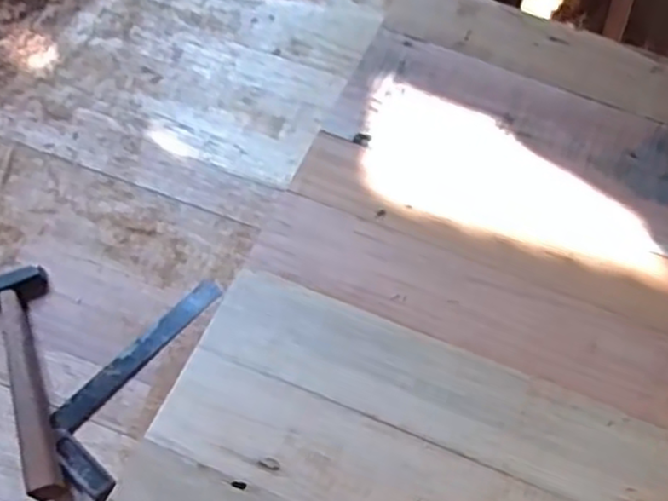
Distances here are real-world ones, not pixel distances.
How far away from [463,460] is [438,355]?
0.121 meters

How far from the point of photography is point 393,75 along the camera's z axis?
934mm

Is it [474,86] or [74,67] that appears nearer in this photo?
[474,86]

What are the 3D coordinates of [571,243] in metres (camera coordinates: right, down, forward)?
(0.279, -0.011, 0.769)

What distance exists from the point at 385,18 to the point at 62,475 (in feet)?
2.253

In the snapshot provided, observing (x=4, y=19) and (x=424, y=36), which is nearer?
(x=424, y=36)

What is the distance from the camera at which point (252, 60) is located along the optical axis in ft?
3.360

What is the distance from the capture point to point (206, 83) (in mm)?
1022

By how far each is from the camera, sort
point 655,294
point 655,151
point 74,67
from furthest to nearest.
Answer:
point 74,67 > point 655,151 > point 655,294

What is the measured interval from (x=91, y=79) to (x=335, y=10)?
336 millimetres

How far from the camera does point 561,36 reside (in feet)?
2.992

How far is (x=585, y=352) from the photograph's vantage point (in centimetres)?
71.6

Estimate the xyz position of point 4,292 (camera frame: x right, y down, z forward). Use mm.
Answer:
(-364, 59, 902)

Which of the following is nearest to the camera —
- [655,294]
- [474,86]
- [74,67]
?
[655,294]

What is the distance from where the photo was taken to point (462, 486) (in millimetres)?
664

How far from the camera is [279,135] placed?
96.4 cm

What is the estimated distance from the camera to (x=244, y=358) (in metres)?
0.786

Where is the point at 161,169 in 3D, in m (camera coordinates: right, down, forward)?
(-0.200, -0.092, 0.956)

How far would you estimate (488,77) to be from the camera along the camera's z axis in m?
0.908

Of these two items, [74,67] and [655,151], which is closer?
[655,151]

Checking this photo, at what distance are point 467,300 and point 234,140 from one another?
0.387 m

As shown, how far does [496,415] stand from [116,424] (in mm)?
421

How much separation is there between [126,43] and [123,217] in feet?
0.885
